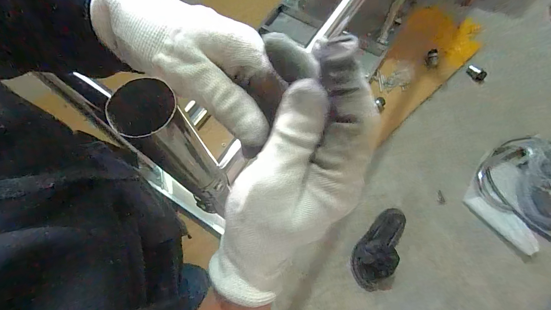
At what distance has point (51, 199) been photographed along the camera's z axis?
202 millimetres

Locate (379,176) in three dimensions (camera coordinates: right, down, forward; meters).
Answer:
(0.346, 0.073, 0.935)

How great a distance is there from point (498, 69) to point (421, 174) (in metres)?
0.582

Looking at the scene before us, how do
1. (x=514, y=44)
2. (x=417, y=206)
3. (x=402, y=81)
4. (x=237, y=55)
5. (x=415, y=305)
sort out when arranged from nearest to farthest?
(x=237, y=55) < (x=415, y=305) < (x=417, y=206) < (x=402, y=81) < (x=514, y=44)

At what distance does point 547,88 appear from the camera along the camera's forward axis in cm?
109.9

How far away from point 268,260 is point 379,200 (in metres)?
0.826

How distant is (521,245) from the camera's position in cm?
84.2

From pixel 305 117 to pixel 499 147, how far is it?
3.745 ft

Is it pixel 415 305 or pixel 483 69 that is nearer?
pixel 415 305

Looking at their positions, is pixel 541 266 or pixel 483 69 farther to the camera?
pixel 483 69

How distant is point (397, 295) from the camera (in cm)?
79.2

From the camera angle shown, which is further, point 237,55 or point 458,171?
point 458,171

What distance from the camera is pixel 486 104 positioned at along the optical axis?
1.049 m

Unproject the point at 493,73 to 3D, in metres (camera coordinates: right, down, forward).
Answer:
(0.857, -0.318, 1.101)

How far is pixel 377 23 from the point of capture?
1.031 metres

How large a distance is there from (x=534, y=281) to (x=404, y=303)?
0.380m

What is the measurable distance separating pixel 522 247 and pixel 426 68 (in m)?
0.678

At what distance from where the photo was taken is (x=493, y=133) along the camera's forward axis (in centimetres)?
100.3

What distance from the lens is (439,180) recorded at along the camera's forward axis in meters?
0.941

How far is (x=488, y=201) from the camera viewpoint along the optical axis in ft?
2.979

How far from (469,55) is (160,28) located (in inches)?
52.40

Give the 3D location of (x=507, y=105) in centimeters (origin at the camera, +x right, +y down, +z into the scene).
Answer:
(87.1, -18.7, 105.1)

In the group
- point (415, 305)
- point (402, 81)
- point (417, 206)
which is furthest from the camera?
point (402, 81)
